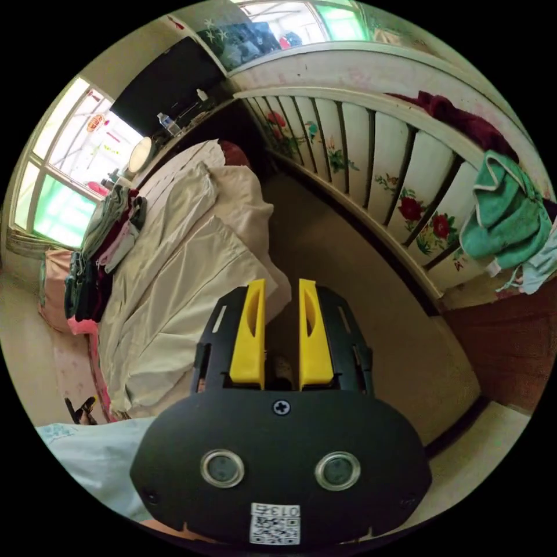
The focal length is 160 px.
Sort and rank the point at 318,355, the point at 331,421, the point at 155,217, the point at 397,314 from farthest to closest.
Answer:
the point at 397,314, the point at 155,217, the point at 318,355, the point at 331,421

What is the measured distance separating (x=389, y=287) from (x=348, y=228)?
1.547ft

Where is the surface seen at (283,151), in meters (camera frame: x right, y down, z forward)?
(0.026, -0.937, 0.936)

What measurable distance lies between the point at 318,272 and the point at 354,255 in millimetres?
268

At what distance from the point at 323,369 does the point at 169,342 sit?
377 millimetres

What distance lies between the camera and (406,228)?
0.481 metres

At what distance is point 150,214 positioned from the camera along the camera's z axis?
52.8 cm

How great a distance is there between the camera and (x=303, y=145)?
68.2 centimetres

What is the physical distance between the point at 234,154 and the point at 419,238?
2.257ft

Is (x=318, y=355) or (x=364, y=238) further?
(x=364, y=238)

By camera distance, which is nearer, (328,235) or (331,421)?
(331,421)

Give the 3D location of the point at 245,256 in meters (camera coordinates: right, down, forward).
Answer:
(-0.060, -0.046, 0.273)

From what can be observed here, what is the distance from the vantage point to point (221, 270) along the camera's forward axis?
284 mm

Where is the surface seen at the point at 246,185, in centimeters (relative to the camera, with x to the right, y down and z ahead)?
(-7.5, -22.1, 32.7)

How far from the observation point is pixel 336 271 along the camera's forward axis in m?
0.999

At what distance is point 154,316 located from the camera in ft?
1.096

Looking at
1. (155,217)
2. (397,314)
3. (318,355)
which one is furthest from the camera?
(397,314)

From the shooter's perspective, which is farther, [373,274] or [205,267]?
[373,274]

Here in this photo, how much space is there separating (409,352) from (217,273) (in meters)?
1.070

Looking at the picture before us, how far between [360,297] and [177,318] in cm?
93.1

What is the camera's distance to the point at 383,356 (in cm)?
78.8

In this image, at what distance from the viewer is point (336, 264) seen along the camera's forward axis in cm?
100.9

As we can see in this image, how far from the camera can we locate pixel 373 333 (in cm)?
83.9
